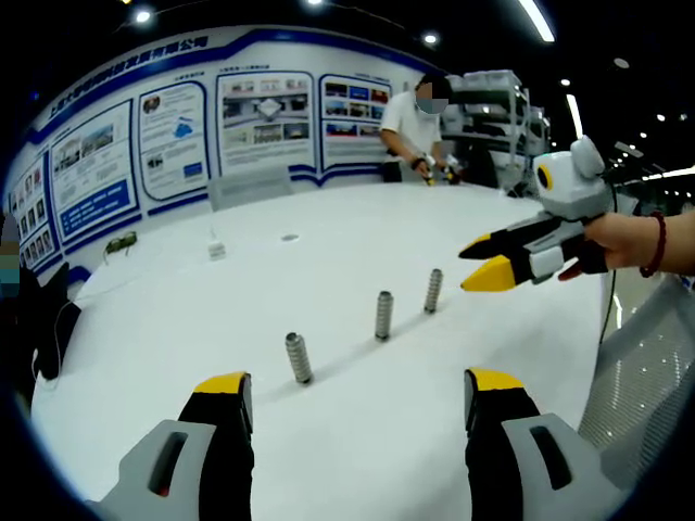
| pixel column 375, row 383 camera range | 18.9 cm. |
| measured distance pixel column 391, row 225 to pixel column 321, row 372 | 45.5 cm. |
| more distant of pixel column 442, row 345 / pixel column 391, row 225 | Pixel column 391, row 225. |
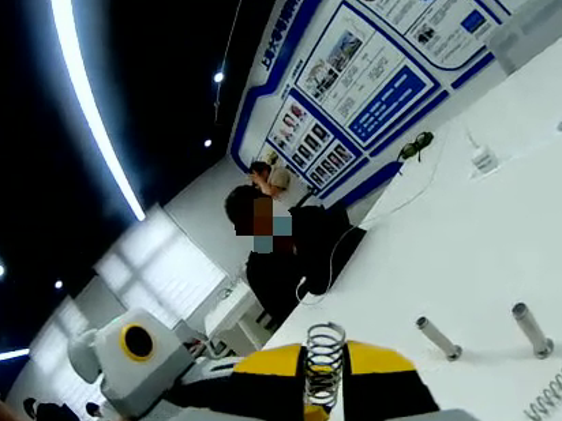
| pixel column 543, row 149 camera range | 28.0 cm. |
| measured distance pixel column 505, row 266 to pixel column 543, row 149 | 21.9 cm. |
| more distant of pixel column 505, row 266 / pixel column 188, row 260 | Pixel column 188, row 260. |
